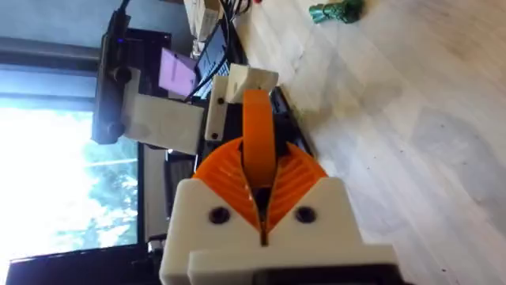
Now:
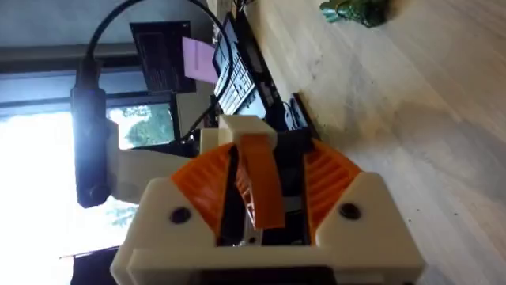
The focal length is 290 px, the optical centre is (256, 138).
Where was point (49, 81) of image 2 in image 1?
[7, 76]
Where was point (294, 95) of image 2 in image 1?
[276, 88]
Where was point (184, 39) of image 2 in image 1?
[163, 50]
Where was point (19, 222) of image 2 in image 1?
out of view
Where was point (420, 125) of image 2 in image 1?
[380, 94]
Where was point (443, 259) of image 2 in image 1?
[393, 194]
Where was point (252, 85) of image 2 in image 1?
hidden
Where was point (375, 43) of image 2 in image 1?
[351, 37]
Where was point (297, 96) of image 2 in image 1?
[279, 88]
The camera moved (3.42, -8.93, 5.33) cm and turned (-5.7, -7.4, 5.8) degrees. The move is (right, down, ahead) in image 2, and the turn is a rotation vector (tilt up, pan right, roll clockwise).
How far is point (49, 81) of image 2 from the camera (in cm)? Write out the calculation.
Same point in image 1: (7, 76)
Lens distortion: small
With the camera's turn undone = (7, 76) rotated by (5.7, 7.4, -5.8) degrees = (56, 75)
Parallax in x = 56 − 49 = 7 px, too small to triangulate
Depth ≈ 328.9 cm
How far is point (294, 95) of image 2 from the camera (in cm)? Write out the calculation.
Same point in image 1: (276, 88)
Lens distortion: small
With the camera's turn undone = (276, 88) rotated by (5.7, 7.4, -5.8) degrees = (308, 53)
Parallax in y = 53 − 95 = -42 px
Pixels from centre = 53 − 138 = -85 px
Depth = (focal length × move down − pixels from centre × move ahead) / parallax = (290 × (-8.93) − (-85) × 5.33) / (-42) = (-2589.7 − (-453.05)) / (-42) = -2136.65 / (-42) = 50.9 cm
